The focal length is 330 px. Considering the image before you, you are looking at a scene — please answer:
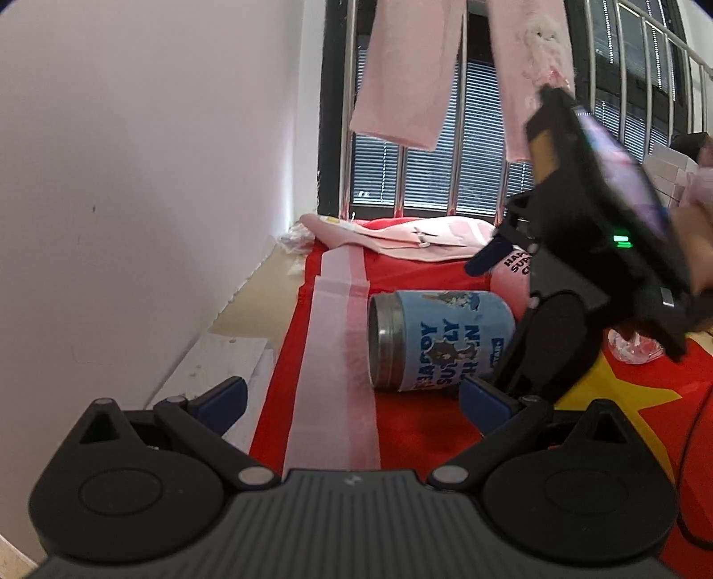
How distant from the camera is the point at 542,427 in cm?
7.9

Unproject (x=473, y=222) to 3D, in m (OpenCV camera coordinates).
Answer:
(0.259, -0.166, 0.682)

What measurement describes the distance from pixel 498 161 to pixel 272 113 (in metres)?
0.54

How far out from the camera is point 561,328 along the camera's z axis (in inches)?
5.24

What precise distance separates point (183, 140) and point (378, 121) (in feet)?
1.49

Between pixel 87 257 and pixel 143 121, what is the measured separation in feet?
0.36

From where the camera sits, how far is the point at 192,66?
0.23 m

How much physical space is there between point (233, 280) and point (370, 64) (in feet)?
1.70

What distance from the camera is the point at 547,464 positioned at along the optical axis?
0.184ft

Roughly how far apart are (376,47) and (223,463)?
0.73m

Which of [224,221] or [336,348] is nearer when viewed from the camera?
[336,348]

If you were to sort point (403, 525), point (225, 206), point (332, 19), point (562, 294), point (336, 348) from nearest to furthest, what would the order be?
point (403, 525)
point (562, 294)
point (336, 348)
point (225, 206)
point (332, 19)

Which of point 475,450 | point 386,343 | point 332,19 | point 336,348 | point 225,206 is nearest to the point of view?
point 475,450

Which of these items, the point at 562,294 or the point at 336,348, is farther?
the point at 336,348

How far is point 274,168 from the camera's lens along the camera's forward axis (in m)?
0.59

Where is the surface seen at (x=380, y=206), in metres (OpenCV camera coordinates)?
(0.062, -0.223, 0.791)

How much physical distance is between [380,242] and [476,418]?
1.532ft

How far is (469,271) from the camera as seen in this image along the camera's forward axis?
260 millimetres

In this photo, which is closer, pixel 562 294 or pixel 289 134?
pixel 562 294

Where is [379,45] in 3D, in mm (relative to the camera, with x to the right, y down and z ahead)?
(49, -518, 538)

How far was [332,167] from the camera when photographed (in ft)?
2.48

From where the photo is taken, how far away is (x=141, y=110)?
17.5 cm

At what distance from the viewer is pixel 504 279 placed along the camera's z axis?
14.71 inches
